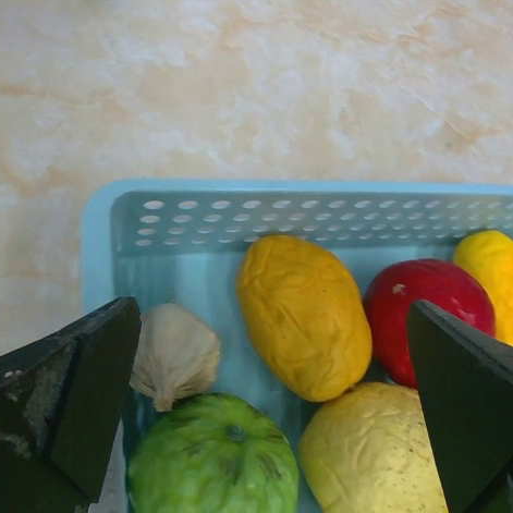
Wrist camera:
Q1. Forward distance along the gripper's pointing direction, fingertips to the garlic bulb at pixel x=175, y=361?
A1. Around 17 mm forward.

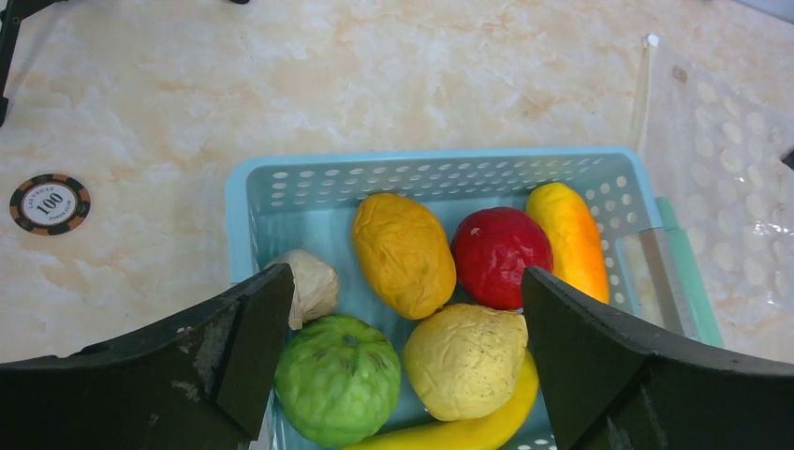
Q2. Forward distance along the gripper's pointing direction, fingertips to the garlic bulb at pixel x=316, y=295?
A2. Around 44 mm forward.

